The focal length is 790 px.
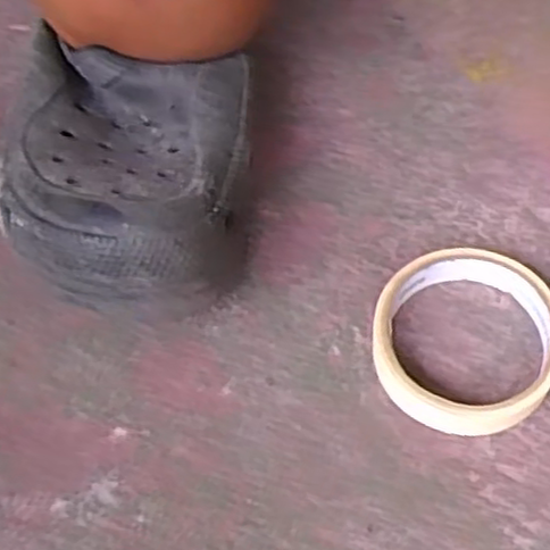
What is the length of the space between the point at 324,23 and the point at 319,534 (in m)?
0.325

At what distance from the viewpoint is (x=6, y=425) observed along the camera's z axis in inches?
14.35

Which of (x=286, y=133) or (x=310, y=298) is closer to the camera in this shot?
(x=310, y=298)

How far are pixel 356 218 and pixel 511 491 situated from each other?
164 mm

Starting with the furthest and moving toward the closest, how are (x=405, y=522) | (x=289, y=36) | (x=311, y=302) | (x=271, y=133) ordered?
(x=289, y=36) → (x=271, y=133) → (x=311, y=302) → (x=405, y=522)

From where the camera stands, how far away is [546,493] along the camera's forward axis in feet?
1.066

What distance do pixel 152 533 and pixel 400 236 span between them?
192 mm

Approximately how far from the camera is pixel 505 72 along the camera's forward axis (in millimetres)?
475

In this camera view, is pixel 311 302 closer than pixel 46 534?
No

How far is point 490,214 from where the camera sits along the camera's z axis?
416 mm

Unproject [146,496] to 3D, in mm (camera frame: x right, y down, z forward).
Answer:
(-56, 96, 339)

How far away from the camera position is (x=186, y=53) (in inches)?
16.19

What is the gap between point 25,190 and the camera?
373 mm

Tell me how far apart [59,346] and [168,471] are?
8.7 centimetres

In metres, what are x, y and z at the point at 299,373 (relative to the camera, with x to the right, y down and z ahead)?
(0.012, 0.046, 0.368)

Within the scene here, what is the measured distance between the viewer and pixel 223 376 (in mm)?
371

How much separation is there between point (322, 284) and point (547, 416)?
12.7 cm

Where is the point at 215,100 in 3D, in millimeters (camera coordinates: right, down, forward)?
(-27, -82, 399)

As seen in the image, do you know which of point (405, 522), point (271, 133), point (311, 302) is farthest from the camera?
point (271, 133)

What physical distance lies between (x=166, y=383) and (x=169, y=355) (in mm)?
15

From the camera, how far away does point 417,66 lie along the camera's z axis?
481 millimetres

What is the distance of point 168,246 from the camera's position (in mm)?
344
